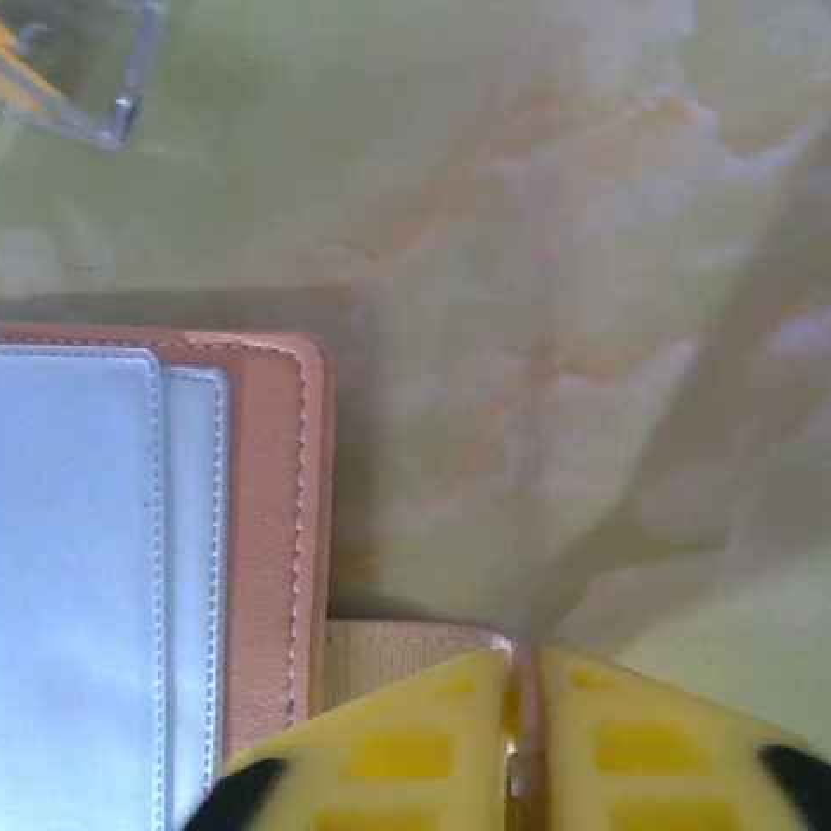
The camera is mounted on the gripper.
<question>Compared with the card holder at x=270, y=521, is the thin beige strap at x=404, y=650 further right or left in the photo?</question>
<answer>Right</answer>
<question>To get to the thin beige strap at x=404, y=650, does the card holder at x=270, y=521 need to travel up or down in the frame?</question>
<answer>Down</answer>
